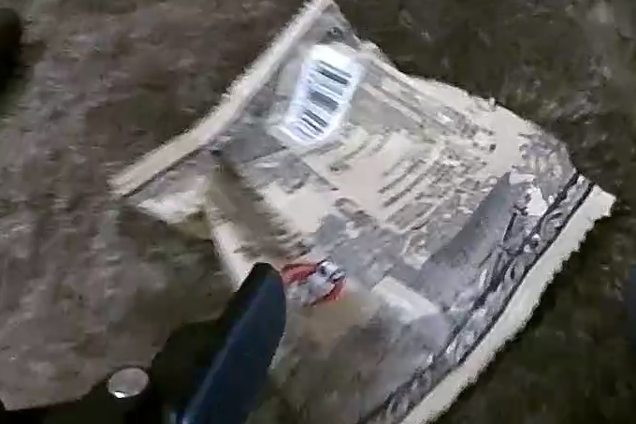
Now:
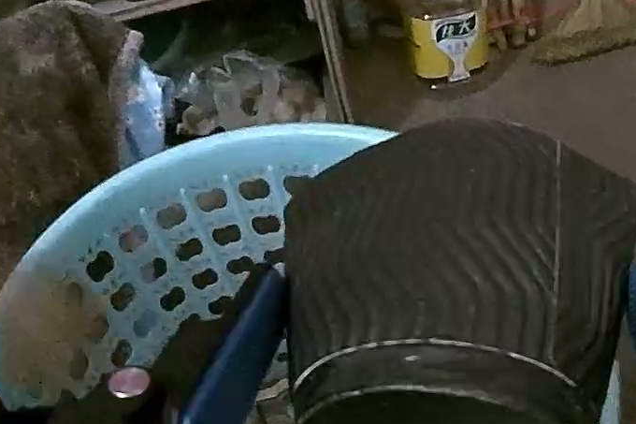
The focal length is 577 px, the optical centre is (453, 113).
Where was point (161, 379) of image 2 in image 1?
on the gripper
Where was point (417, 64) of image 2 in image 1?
out of view
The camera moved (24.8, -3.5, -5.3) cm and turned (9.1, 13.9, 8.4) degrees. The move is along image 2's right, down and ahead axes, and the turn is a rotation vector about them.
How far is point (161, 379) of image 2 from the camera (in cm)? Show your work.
Same point in image 1: it moves with the camera, so can't triangulate
Depth ~ 7.1 cm
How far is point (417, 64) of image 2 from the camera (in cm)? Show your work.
Same point in image 1: out of view, so can't triangulate
Depth ~ 110.3 cm
